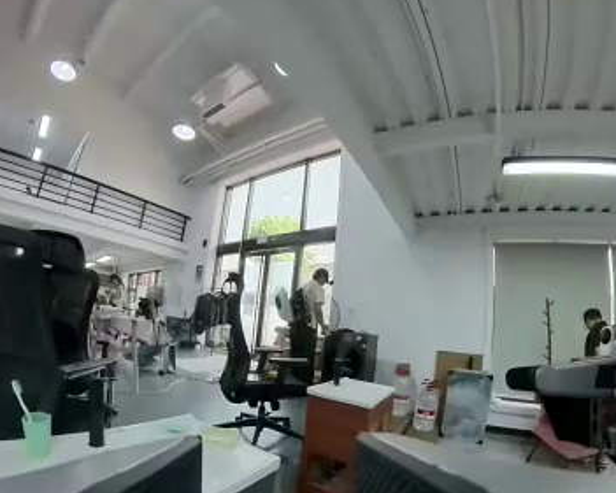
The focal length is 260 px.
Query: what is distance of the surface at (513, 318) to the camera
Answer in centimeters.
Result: 310.4 centimeters
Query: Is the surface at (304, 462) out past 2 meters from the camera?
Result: no
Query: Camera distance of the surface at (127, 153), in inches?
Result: 224.7 inches
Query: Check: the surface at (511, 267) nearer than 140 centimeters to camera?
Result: no
